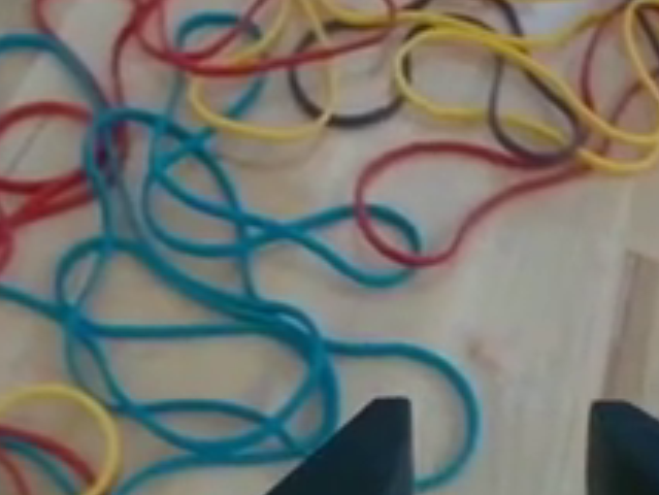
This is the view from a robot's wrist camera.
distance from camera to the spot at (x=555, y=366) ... 10 inches
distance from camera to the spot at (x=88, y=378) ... 10 inches
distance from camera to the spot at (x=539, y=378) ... 10 inches
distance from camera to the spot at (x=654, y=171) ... 12 inches
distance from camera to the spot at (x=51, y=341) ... 10 inches
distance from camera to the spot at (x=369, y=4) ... 13 inches
